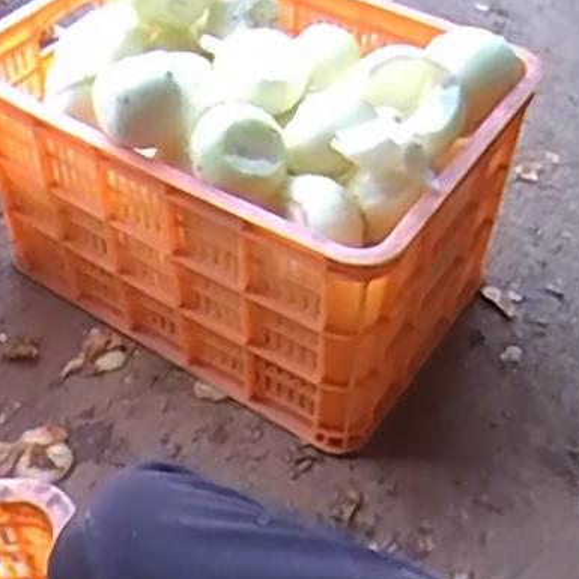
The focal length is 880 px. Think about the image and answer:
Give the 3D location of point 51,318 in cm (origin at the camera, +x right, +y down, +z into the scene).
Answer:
(-28.5, 3.4, 103.9)

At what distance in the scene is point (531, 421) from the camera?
97.1cm

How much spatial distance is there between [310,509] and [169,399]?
19.9 cm

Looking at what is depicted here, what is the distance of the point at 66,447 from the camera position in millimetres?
918

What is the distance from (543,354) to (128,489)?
654 mm

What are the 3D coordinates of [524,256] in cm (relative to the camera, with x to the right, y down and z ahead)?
(28.9, -4.1, 111.7)

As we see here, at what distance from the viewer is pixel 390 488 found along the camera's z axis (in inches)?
35.35

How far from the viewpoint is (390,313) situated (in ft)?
2.588

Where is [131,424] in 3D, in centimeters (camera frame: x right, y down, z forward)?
(-17.2, 14.7, 95.1)

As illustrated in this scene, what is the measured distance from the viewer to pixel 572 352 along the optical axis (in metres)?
1.026

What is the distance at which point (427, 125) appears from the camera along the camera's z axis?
807mm

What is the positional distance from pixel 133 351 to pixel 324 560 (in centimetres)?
59.8

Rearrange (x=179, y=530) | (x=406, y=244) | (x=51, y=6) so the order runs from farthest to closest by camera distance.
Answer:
(x=51, y=6) > (x=406, y=244) > (x=179, y=530)

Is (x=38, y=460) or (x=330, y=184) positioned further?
(x=38, y=460)

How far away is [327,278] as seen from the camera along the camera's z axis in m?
0.730

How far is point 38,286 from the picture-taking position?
1071 millimetres

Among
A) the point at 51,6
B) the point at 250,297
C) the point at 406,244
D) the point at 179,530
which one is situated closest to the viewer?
the point at 179,530

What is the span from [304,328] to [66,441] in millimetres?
299

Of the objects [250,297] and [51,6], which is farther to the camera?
[51,6]

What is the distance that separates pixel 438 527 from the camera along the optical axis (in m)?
0.881

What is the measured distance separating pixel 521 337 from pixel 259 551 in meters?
0.654

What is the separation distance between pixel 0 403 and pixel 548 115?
868 millimetres
